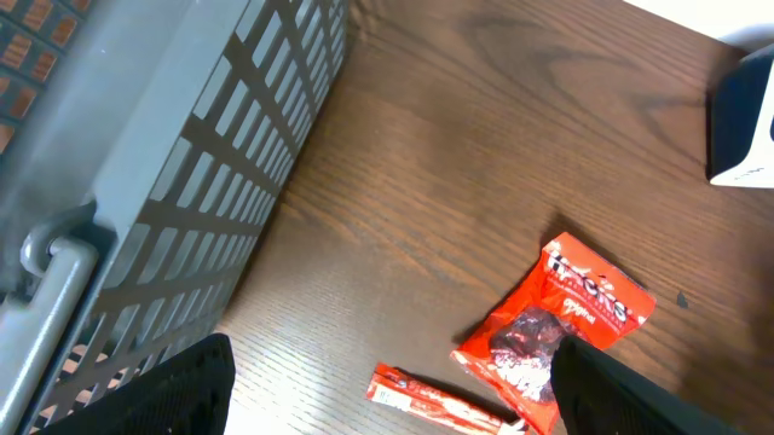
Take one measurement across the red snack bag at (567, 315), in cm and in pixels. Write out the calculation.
Real size ~ 15.4 cm
Endpoints: (499, 394), (611, 265)
Size in the image = sqrt((611 - 499)**2 + (394 - 265)**2) = 171 px
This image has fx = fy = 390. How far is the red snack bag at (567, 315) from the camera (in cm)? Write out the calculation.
Distance = focal length * real size / size in the image = 390 * 15.4 / 171 = 35.1 cm
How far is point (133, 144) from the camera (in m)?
0.119
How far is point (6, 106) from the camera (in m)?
0.333
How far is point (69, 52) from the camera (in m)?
0.359
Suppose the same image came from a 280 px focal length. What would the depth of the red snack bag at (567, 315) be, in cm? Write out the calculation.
Distance = focal length * real size / size in the image = 280 * 15.4 / 171 = 25.2 cm
